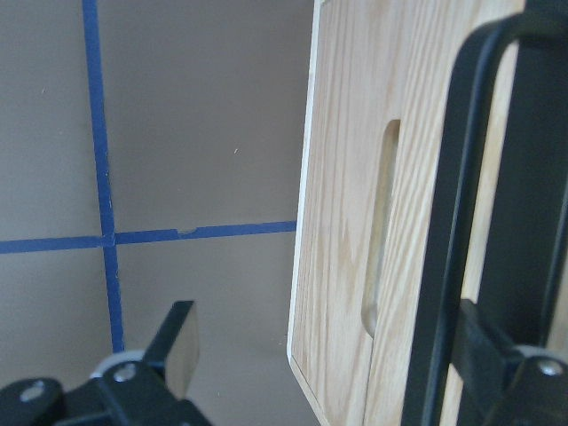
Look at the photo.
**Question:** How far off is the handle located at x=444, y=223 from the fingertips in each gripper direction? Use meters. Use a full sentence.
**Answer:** My fingers reach the handle located at x=444, y=223 once I move 0.035 m right, 0.041 m up and 0.025 m back.

